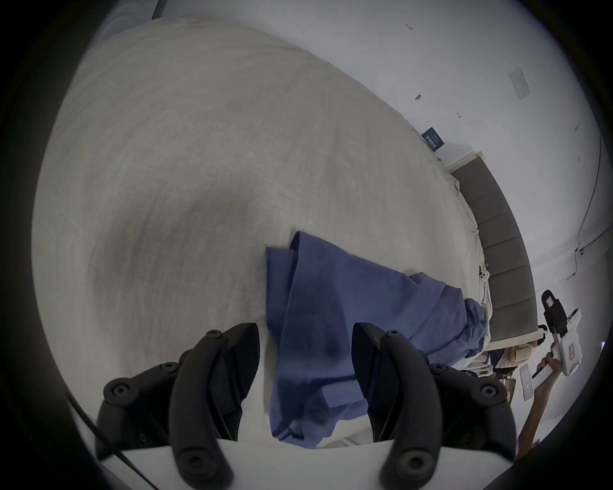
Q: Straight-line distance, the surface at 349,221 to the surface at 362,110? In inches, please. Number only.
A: 14.4
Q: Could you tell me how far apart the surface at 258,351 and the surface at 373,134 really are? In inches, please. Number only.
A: 16.0
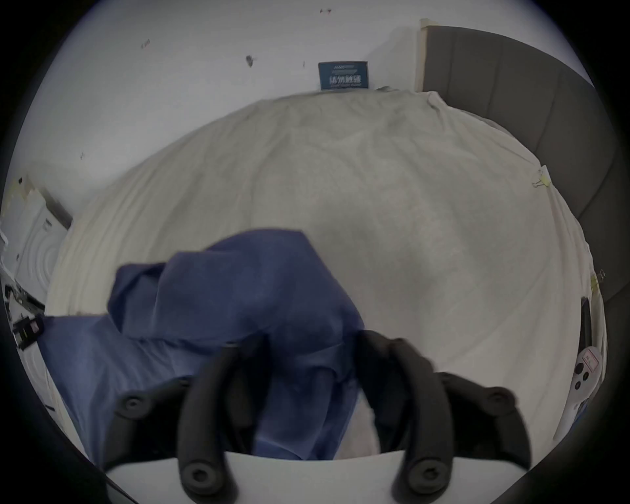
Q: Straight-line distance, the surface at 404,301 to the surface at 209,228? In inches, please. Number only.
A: 7.7
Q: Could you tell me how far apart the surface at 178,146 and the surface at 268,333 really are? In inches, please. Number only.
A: 23.9
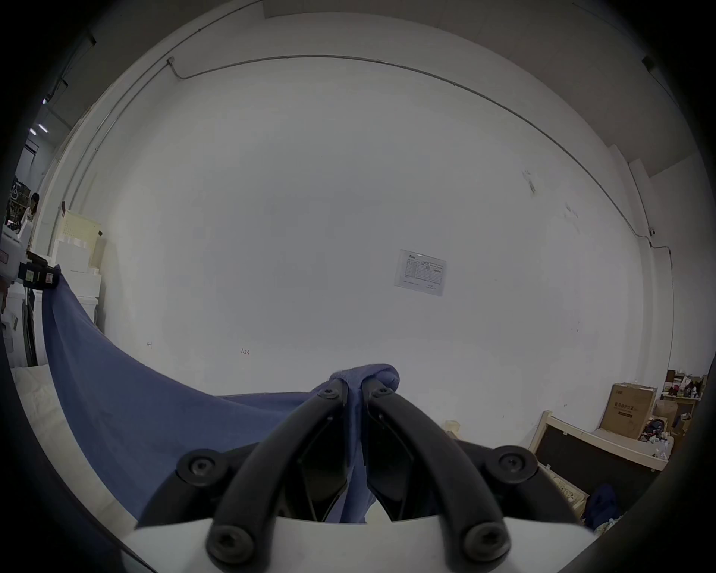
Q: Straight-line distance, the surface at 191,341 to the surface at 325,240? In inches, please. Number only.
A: 32.0
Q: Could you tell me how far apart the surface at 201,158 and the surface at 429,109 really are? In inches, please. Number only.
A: 57.6
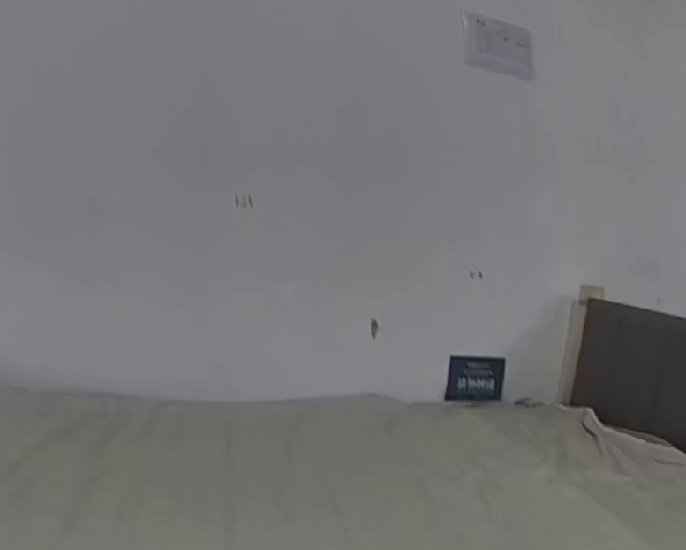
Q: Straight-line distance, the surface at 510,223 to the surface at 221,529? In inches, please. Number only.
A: 43.1
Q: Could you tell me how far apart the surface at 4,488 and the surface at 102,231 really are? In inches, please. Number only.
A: 27.2
